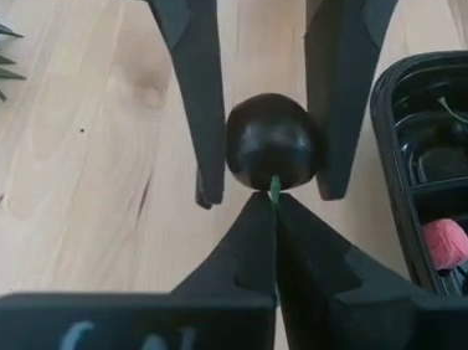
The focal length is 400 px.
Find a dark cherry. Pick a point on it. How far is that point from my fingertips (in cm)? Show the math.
Where the fingertips would meet: pixel (268, 224), depth ≈ 10.9 cm
Dark cherry: pixel (271, 140), depth ≈ 10.3 cm
Forward = object depth - fingertip depth = 10.3 - 10.9 = -0.6 cm
Right of the fingertips ≈ 0.0 cm
Down from the fingertips ≈ -2.2 cm
Distance = sqrt(forward^2 + right^2 + down^2) = sqrt((-0.6)^2 + 0.0^2 + (-2.2)^2) = 2.3 cm
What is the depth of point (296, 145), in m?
0.10
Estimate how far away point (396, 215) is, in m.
0.21
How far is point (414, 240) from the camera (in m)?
0.20
